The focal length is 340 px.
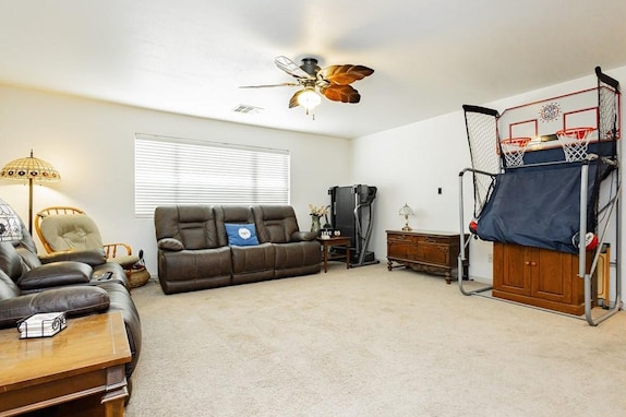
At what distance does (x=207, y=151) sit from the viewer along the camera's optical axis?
5.55 meters

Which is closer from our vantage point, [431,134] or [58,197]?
[58,197]

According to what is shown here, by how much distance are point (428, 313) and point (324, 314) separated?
3.31 ft

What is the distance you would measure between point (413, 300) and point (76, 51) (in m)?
4.10

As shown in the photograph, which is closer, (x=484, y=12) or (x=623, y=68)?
(x=484, y=12)

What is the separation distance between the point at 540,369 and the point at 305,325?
1.74m

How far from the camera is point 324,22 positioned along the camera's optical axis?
8.47ft

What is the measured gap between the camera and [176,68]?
3472 mm

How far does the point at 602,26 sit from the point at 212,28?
3.07 metres

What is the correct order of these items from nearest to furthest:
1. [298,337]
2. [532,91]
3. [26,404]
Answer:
[26,404], [298,337], [532,91]

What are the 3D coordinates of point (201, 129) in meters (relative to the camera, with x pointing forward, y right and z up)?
(5.45, -1.77, 1.26)

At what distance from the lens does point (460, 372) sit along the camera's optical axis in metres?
2.13

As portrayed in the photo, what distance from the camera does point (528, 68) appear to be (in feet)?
11.3

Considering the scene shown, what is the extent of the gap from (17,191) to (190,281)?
7.49 feet

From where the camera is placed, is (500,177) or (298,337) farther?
(500,177)

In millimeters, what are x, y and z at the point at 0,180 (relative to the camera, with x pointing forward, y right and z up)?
(4079, -3648, 326)

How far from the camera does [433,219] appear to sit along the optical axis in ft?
17.6

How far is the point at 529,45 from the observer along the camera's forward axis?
2.94 m

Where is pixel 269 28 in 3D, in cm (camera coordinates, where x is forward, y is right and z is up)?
(269, -34, 141)

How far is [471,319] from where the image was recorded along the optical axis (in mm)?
3122

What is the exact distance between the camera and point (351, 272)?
5465 millimetres

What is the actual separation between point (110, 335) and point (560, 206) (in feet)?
12.4

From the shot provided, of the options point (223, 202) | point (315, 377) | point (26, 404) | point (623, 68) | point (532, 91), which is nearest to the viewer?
point (26, 404)
